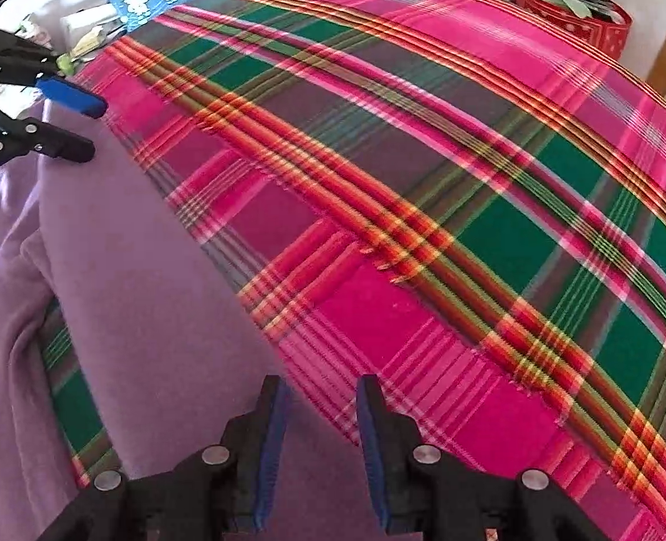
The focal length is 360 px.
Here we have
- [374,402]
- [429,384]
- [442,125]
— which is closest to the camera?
[374,402]

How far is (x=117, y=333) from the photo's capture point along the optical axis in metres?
0.133

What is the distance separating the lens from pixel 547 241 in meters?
0.146

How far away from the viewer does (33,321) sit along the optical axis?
0.150 m

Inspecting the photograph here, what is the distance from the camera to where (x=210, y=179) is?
18.0 centimetres

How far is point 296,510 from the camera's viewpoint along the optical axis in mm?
106

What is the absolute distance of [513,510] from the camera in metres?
0.060

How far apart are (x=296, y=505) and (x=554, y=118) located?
0.245 metres

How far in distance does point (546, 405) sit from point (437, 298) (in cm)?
6.3

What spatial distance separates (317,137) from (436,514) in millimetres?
176

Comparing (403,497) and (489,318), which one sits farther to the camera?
(489,318)

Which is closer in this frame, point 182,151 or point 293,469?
point 293,469

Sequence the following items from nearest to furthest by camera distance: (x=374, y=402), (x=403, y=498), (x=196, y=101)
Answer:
(x=403, y=498) < (x=374, y=402) < (x=196, y=101)

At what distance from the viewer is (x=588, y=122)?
179 millimetres

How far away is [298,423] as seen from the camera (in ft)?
0.399

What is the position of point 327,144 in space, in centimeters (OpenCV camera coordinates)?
(-0.2, -6.6, 18.1)

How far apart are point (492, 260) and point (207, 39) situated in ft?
0.956

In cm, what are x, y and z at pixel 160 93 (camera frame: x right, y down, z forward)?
(-12.9, -13.8, 22.8)

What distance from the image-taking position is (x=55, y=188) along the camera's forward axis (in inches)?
6.61

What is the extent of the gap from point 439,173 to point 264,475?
0.490ft

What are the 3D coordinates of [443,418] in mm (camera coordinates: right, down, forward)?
(41, 54, 120)

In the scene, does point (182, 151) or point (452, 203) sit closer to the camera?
point (452, 203)

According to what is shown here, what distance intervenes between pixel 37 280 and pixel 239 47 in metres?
0.223
